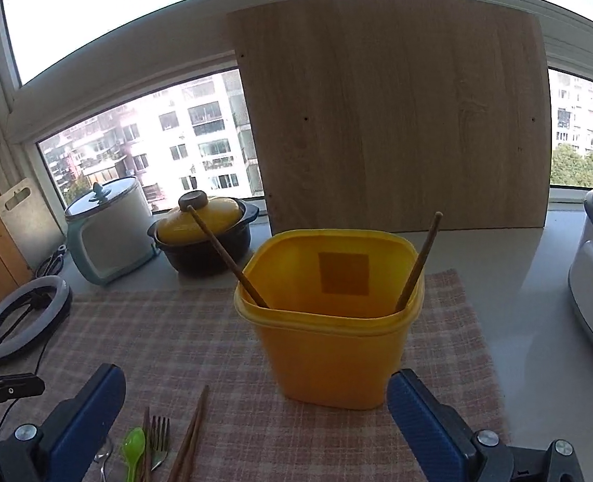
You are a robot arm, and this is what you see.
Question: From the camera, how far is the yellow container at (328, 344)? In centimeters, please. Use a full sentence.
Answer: As far as I can tell, the yellow container at (328, 344) is 21.9 cm from the camera.

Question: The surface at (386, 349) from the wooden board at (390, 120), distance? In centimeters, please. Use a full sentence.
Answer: The distance from the surface at (386, 349) to the wooden board at (390, 120) is 37.8 cm.

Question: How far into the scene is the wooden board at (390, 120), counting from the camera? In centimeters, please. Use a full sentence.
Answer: As far as I can tell, the wooden board at (390, 120) is 46.9 cm from the camera.

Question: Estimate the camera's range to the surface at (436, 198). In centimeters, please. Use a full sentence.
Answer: Seen from the camera, the surface at (436, 198) lies at a depth of 51.4 cm.

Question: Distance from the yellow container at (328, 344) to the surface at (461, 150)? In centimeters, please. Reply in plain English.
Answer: Straight-line distance, the surface at (461, 150) to the yellow container at (328, 344): 42.6 cm.

